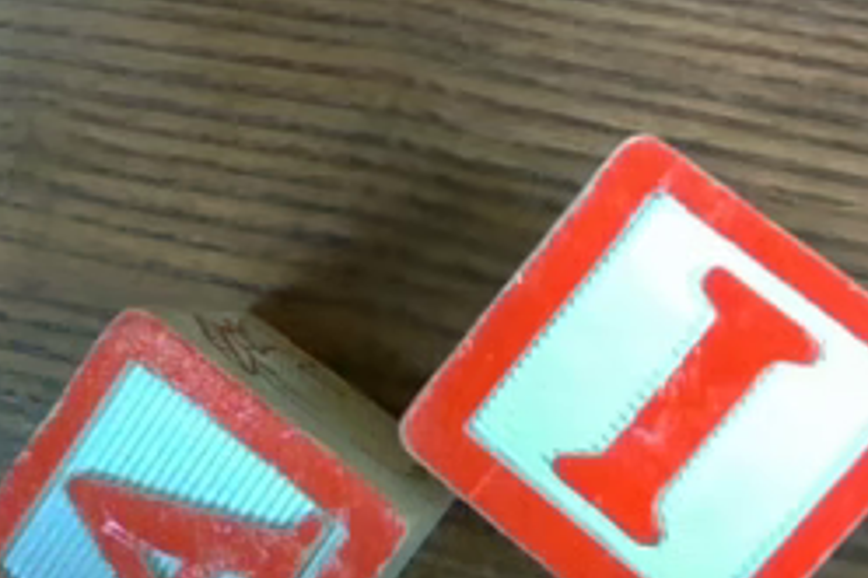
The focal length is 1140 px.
**Determine the physical width of the red-framed cube located at (687, 401).**
about 2.9 cm

